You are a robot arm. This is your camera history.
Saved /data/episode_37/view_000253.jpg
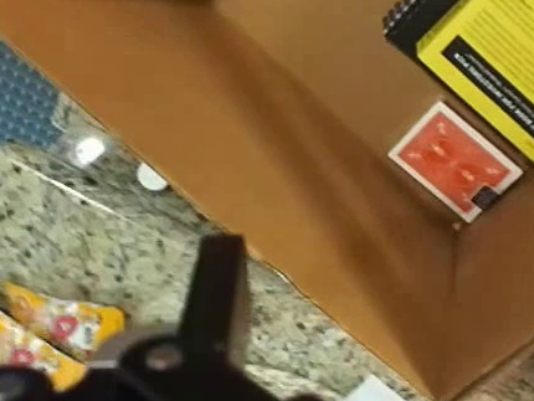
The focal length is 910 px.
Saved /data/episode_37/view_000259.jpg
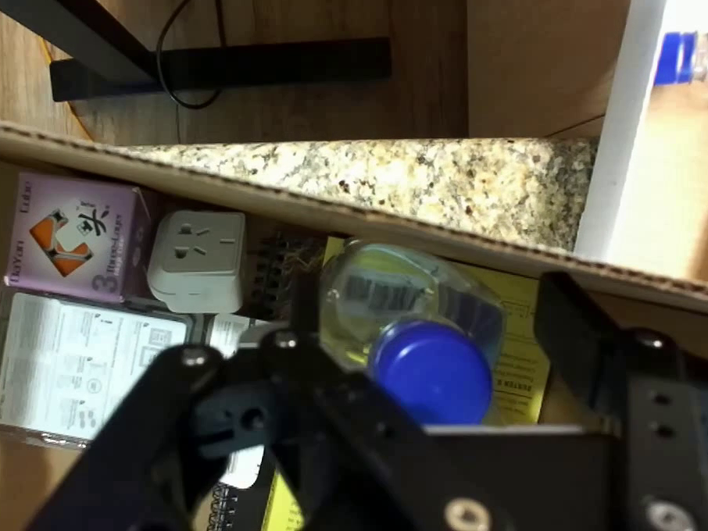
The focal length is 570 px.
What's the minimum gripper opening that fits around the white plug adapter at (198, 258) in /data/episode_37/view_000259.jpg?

51 millimetres

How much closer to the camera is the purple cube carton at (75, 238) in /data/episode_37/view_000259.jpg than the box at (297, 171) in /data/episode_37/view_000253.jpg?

355 millimetres

